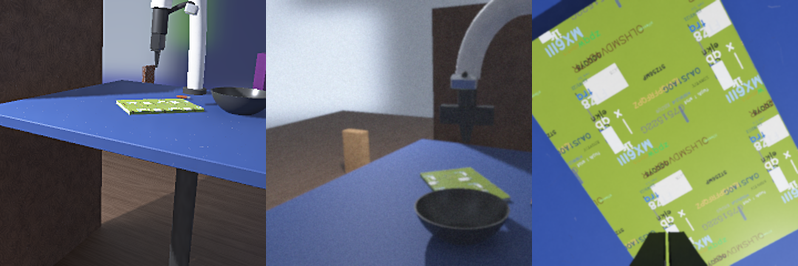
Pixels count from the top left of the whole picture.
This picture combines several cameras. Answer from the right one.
For this image, is the book at 668,125 less than 20 cm away from the camera? Write 1 for yes and 0 for no.
0
Compute the depth of the spot at 718,258 in camera coordinates.
Roughly 29.0 cm
Tell me how far into the scene the spot at 726,91 sits, measured from the camera.
Roughly 25.8 cm
The book at 668,125 is how far from the spot at 732,15?
Roughly 9.1 cm
